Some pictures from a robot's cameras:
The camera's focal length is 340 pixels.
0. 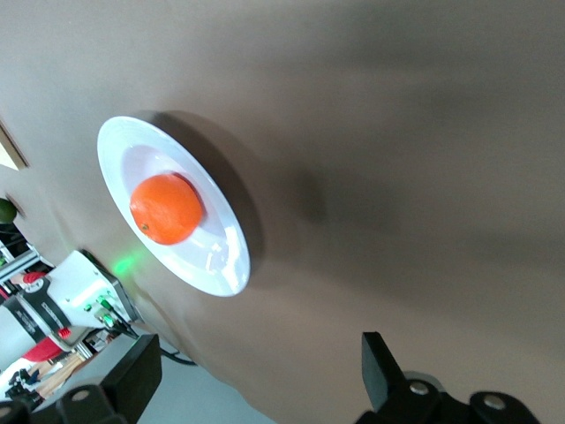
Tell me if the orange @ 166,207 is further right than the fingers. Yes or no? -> no
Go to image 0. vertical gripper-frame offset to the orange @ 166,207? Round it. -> 5 cm up
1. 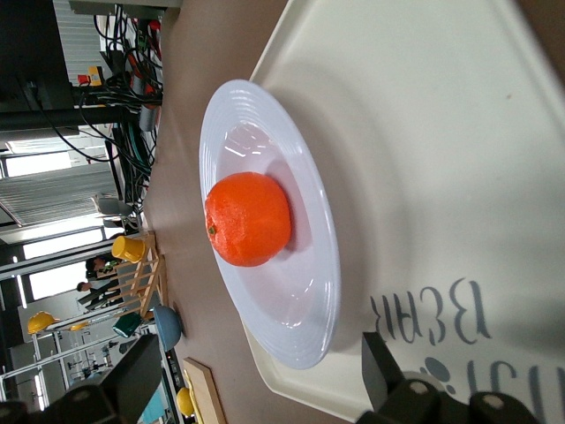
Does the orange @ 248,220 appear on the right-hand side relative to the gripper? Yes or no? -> no
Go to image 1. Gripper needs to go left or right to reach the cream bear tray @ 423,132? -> right
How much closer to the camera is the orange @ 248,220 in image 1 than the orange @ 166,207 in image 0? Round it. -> 9 cm
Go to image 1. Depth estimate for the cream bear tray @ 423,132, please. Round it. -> about 16 cm
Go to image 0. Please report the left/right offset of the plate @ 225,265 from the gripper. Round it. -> 5 cm to the left
